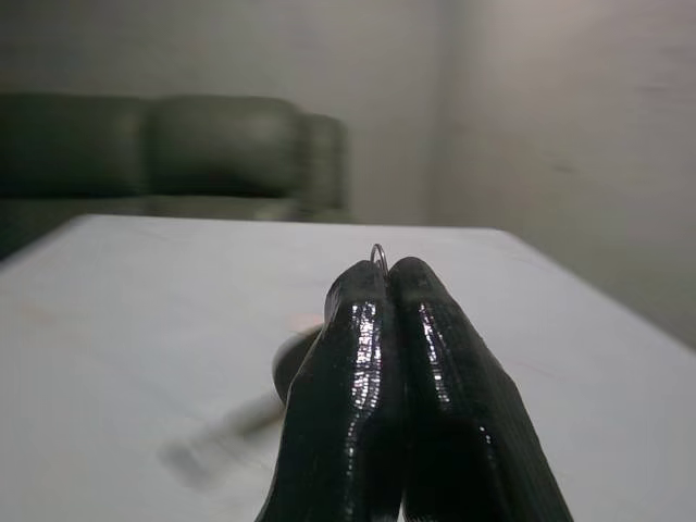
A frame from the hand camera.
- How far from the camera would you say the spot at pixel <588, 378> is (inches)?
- 14.8 inches
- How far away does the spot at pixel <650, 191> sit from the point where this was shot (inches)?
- 29.8 inches
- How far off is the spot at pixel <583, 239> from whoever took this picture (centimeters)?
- 82.9 centimeters
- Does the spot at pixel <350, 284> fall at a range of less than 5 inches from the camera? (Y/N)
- Y
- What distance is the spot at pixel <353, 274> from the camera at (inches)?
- 3.5 inches
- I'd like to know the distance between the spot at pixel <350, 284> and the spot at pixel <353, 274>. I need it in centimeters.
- 0.5 centimeters
